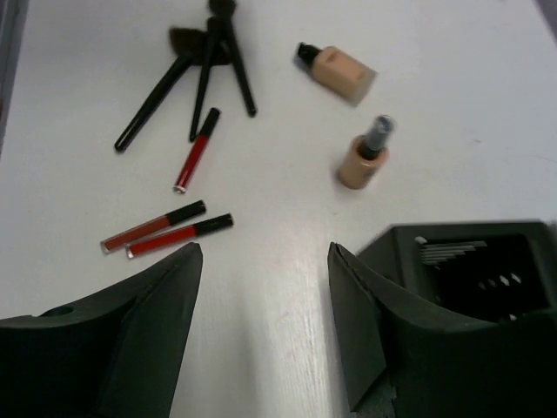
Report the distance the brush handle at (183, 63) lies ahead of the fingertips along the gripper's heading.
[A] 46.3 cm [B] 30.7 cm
B
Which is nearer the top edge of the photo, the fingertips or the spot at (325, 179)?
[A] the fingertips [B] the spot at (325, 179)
B
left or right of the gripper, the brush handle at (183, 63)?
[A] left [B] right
A
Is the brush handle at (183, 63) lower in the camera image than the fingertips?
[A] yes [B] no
B
